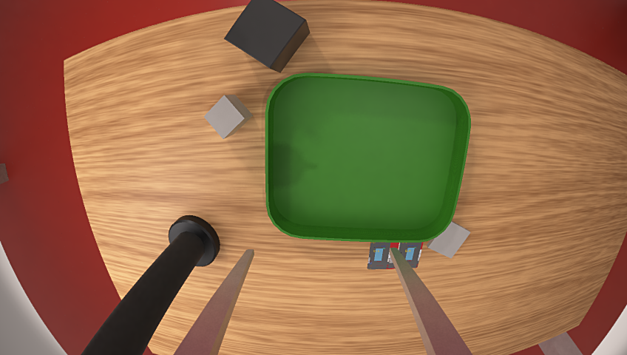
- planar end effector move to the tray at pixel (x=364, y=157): 5.7 centimeters to the right, then 1.4 centimeters up
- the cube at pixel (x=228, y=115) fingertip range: 21.6 centimeters
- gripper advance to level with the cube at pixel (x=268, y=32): 14.0 centimeters
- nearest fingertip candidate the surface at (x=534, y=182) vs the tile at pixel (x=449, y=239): the tile at pixel (x=449, y=239)
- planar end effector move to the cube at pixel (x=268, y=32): 5.5 centimeters to the left, then 16.2 centimeters up
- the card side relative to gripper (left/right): right
